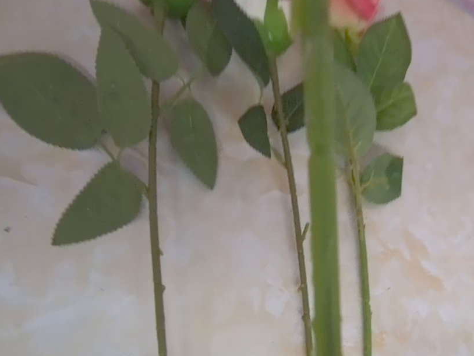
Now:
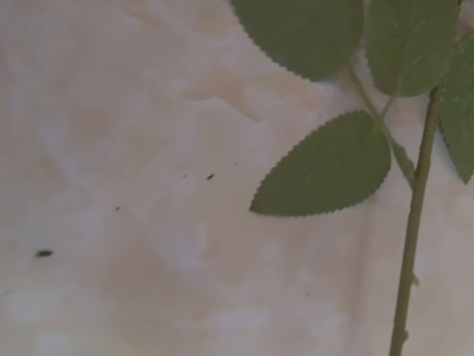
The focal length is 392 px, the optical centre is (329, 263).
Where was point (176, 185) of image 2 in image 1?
out of view
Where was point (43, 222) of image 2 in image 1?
out of view
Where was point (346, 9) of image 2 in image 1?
[85, 100]
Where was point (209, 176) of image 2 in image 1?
[6, 229]
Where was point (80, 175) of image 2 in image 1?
out of view
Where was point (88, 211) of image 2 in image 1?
out of view
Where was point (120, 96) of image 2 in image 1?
out of view
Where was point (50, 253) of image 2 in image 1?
out of view
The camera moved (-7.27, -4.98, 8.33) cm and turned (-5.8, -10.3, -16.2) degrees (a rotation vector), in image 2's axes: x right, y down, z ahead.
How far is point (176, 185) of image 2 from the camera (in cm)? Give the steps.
In image 1: out of view, so can't triangulate
Depth by eye ≈ 14.0 cm
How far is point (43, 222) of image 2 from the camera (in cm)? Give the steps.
In image 1: out of view, so can't triangulate
Depth by eye ≈ 13.2 cm
